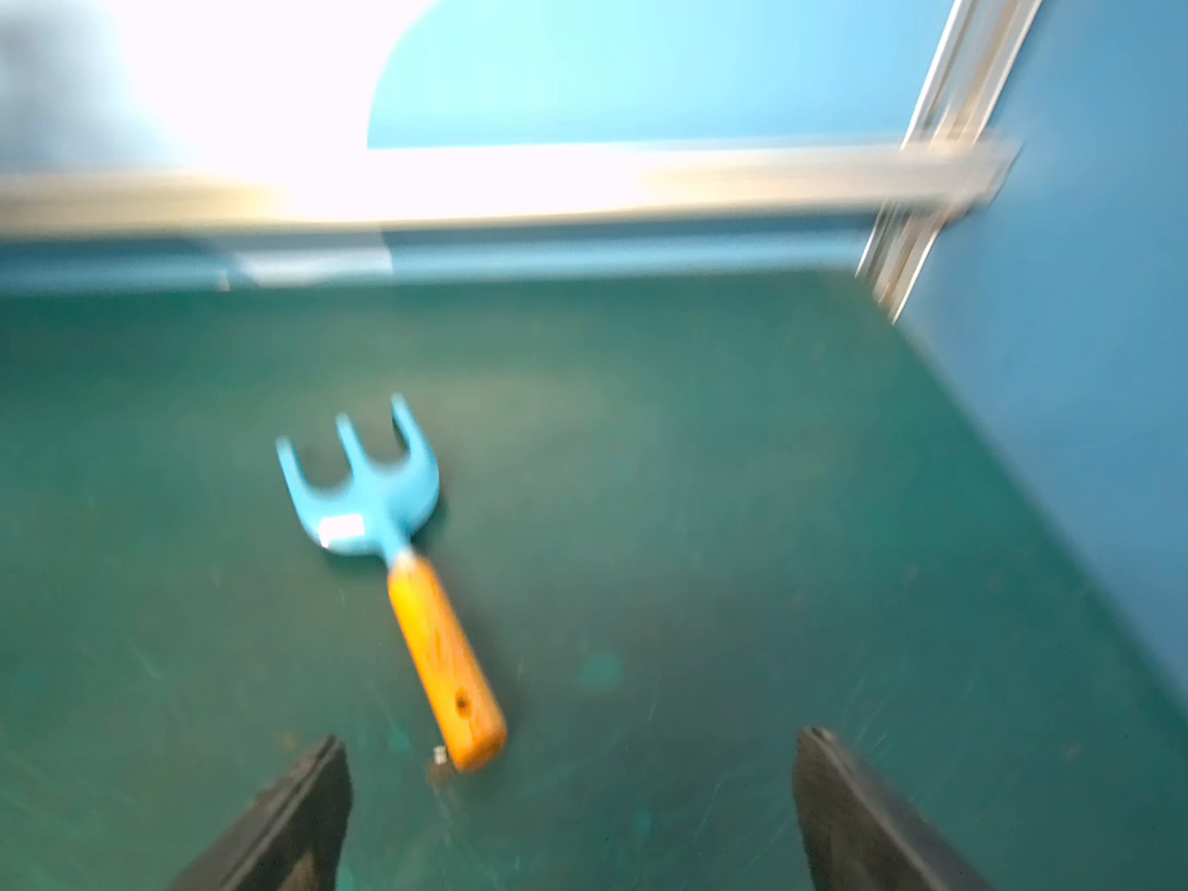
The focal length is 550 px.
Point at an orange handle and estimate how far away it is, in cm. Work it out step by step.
Location: (457, 688)
Endpoints: (403, 553), (486, 761)
Apparent size = √((486 − 403)² + (761 − 553)²) = 224 px
Physical size ≈ 9.5 cm
Distance from the camera = focal length × physical size ÷ apparent size = 550 × 9.5 ÷ 224 = 23.3 cm
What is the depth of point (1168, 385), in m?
0.253
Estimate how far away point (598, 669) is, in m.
0.245
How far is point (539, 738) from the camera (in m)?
0.226
